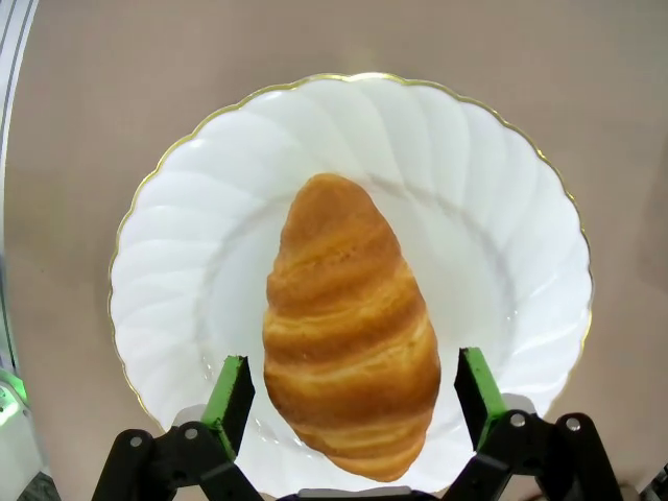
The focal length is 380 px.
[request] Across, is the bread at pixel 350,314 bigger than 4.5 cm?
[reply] Yes.
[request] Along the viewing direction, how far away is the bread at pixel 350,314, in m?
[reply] 0.119 m.
